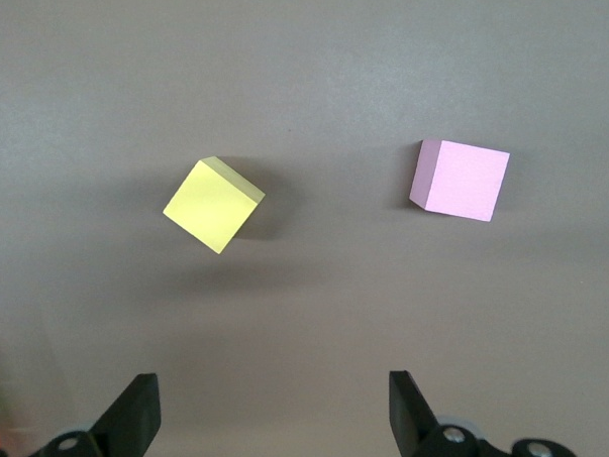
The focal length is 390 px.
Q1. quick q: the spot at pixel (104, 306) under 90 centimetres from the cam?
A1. yes

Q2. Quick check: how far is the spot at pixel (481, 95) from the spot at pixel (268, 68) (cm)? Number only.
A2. 20.5

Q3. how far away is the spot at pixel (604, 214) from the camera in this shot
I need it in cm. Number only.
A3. 39.6

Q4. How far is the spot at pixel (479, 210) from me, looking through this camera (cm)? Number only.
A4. 33.7

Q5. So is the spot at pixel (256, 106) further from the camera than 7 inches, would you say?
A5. yes

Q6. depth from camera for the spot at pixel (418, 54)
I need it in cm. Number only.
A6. 36.7

